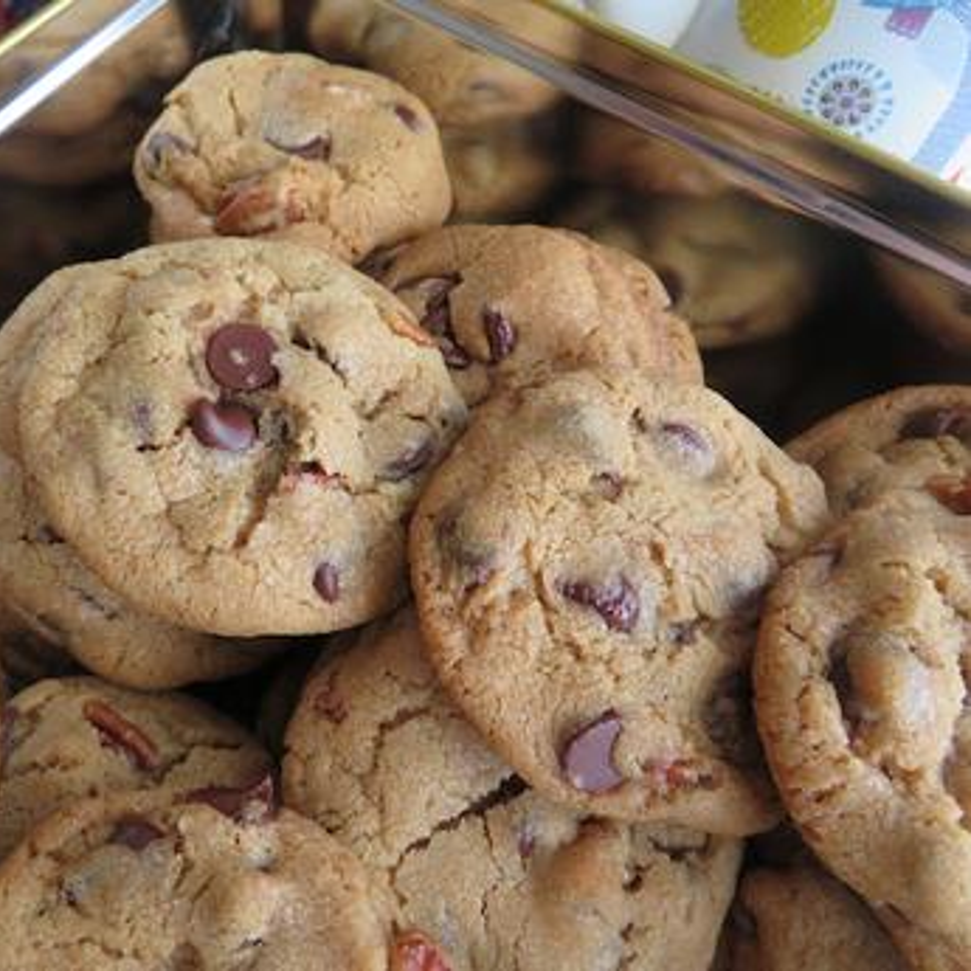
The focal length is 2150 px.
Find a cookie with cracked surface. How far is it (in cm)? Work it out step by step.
Pixel: (614, 592)
Edges: (575, 372), (648, 817)
Span in pixels = √((648 - 575)² + (817 - 372)²) = 451 px
Physical span ≈ 7.0 cm
Depth = focal length × physical span / span in pixels = 2150 × 7.0 / 451 = 33.4 cm
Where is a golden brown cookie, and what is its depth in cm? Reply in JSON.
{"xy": [226, 432], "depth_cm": 34.3}
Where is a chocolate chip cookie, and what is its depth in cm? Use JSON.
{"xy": [178, 893], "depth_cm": 31.8}
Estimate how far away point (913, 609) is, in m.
0.326
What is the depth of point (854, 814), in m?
0.314
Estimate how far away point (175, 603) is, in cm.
33.7
